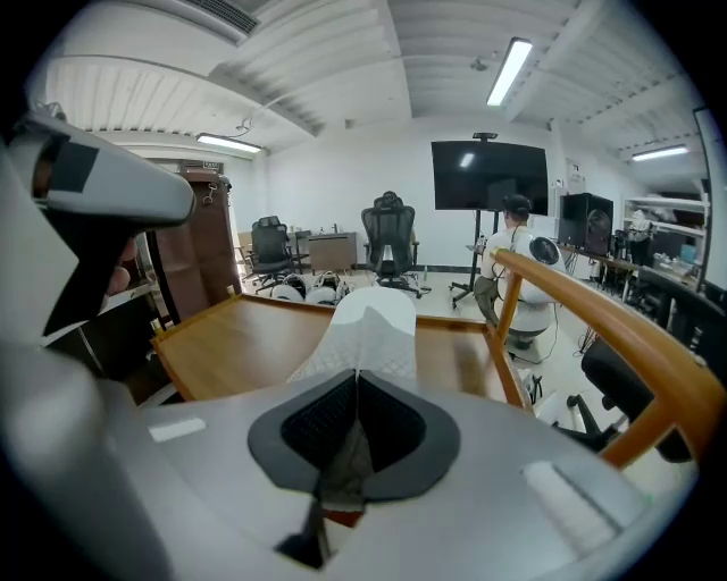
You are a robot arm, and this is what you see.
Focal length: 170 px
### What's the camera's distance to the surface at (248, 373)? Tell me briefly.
It's 0.21 metres away.

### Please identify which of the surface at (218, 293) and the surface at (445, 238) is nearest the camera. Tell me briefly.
I'd say the surface at (218, 293).

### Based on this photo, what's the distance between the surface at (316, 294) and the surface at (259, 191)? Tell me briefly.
Estimated: 3.50 metres.

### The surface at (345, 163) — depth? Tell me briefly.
Looks like 2.69 metres.

